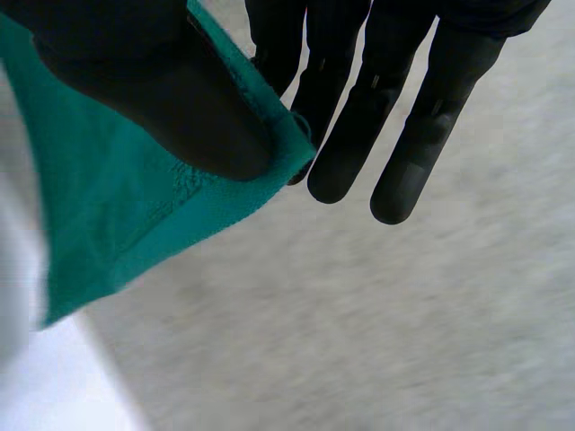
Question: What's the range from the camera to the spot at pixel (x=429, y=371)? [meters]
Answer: Estimated at 0.543 m.

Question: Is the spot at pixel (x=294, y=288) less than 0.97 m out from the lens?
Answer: Yes

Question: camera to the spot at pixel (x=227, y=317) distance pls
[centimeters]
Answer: Maybe 51.6 cm.

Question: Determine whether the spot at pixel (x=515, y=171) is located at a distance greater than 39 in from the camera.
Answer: No

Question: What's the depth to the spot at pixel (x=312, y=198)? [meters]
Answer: It's roughly 0.529 m from the lens.

